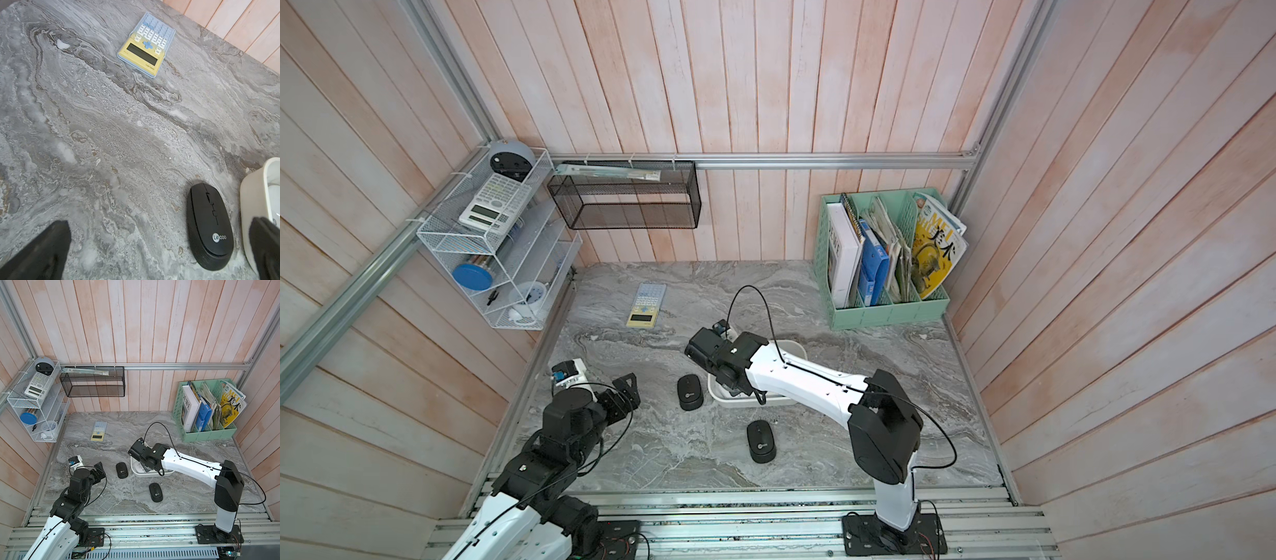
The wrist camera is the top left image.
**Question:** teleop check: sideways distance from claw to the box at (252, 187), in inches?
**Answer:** Right 5.5 inches.

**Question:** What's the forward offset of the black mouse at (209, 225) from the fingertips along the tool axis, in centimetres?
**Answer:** Around 9.5 centimetres.

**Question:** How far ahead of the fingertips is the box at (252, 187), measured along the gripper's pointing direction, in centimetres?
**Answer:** Around 15.1 centimetres.

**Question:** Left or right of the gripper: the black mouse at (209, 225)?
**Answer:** Right.

